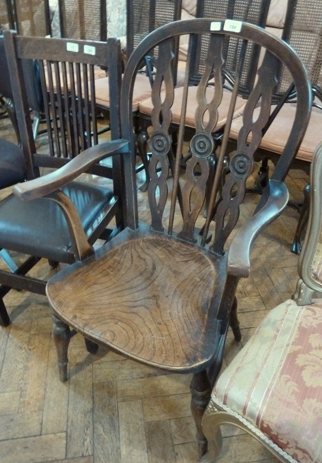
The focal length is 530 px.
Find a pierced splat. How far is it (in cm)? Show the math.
Position in the image: (245, 151)
Edges: (216, 251), (273, 55)
Span in pixels = √((273 − 216)² + (251 − 55)²) = 204 px
Physical span ≈ 54.4 cm
Distance from the camera = focal length × physical span / span in pixels = 530 × 54.4 / 204 = 141.3 cm
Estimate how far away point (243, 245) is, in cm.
119.6
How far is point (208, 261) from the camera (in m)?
1.503
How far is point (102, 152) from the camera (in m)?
1.467
